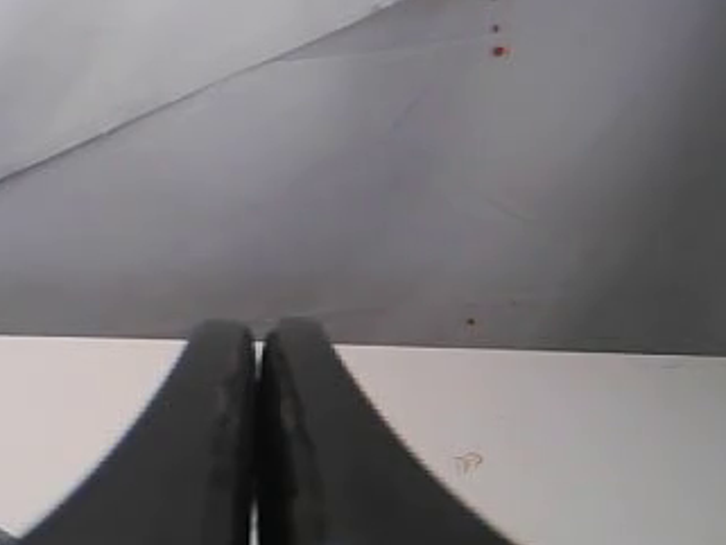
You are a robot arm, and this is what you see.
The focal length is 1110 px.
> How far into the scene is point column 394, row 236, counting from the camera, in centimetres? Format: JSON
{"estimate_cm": 103.4}
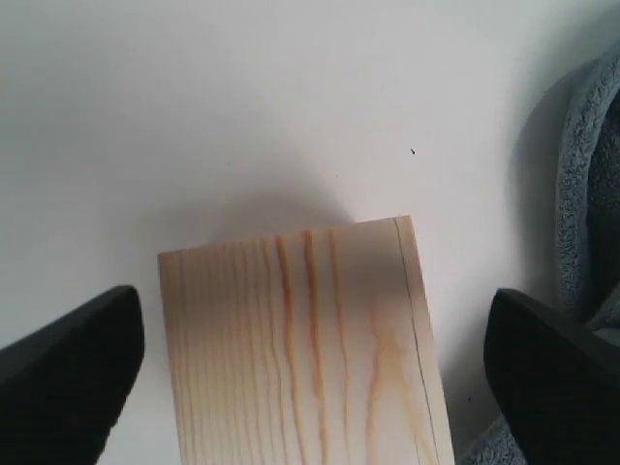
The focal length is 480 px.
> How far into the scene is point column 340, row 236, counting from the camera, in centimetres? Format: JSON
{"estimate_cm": 14.7}
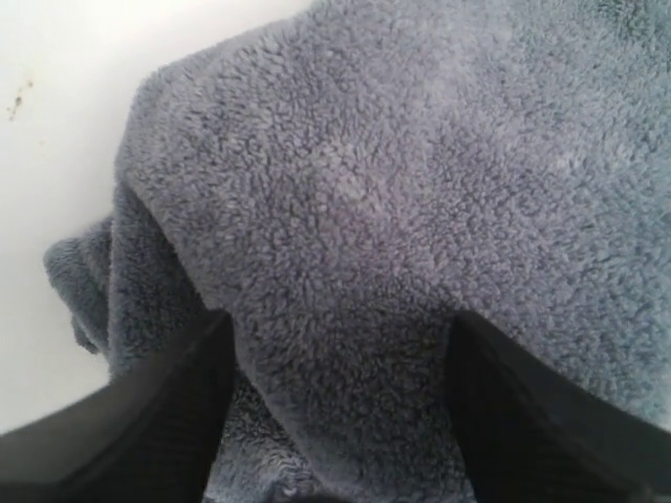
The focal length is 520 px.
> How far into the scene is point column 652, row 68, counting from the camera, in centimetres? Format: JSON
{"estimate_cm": 15.3}
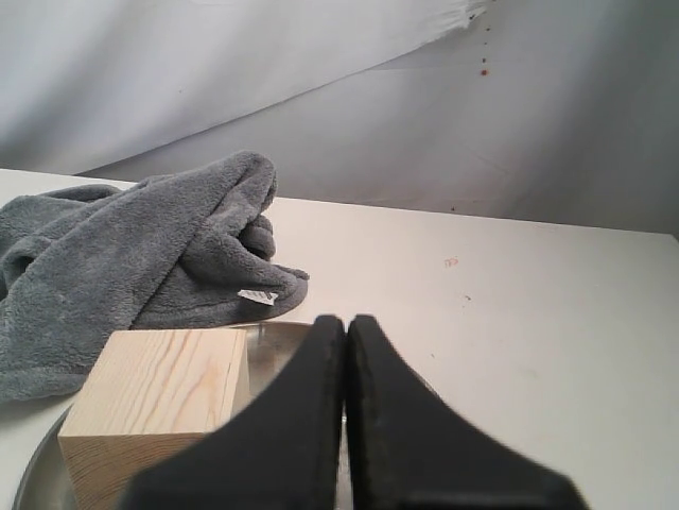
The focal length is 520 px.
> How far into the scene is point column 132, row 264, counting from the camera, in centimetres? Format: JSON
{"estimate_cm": 42.7}
